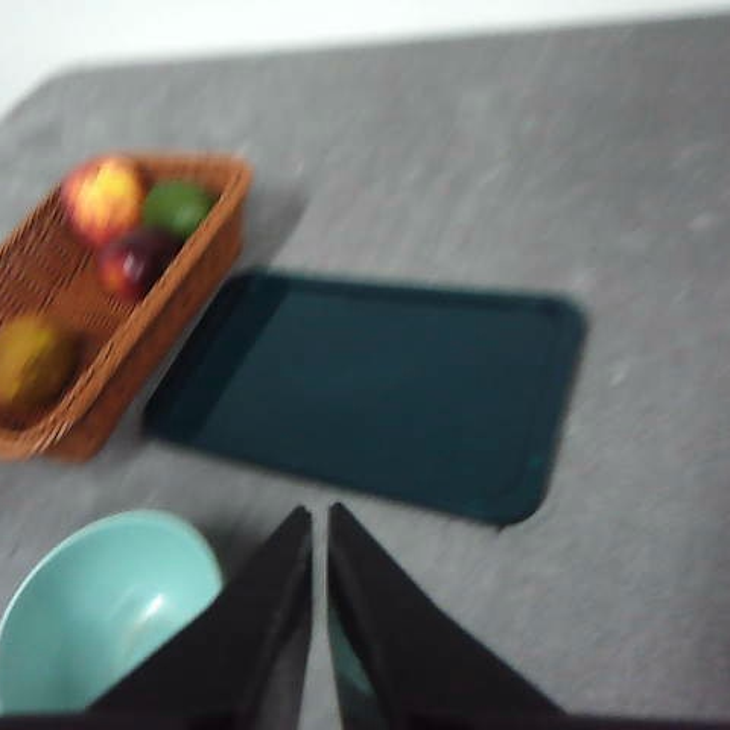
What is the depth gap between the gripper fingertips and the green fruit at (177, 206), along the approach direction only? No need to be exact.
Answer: approx. 43 centimetres
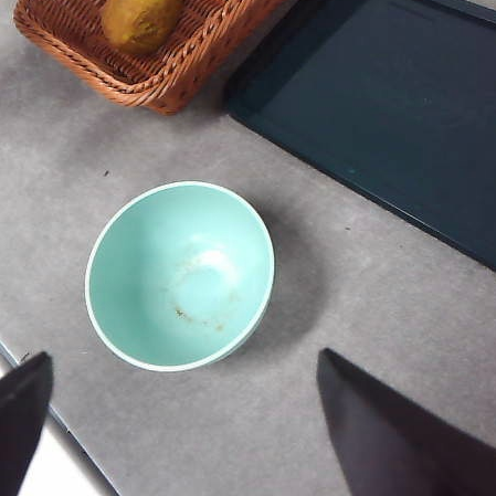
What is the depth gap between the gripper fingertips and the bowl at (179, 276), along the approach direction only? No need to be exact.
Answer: approx. 22 centimetres
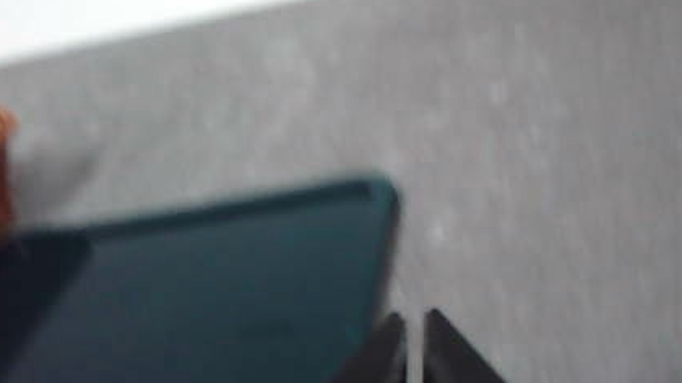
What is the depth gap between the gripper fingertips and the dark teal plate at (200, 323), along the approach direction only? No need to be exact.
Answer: approx. 19 centimetres
